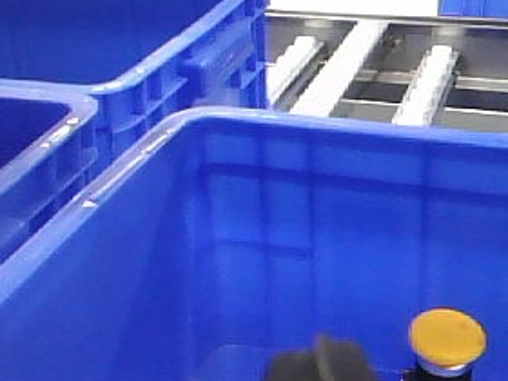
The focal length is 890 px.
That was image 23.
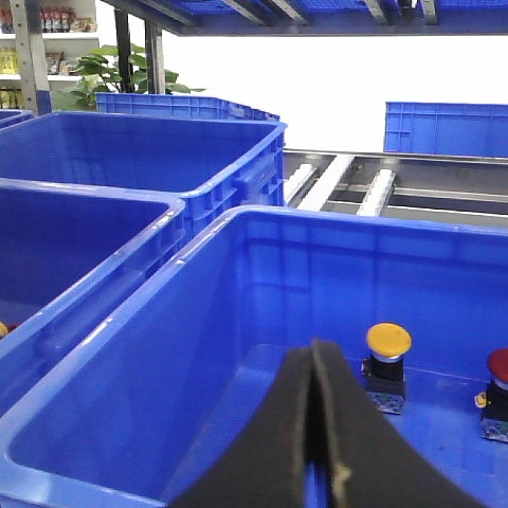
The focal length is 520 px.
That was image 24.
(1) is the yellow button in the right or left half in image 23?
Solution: Right
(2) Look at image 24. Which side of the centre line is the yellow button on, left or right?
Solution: Right
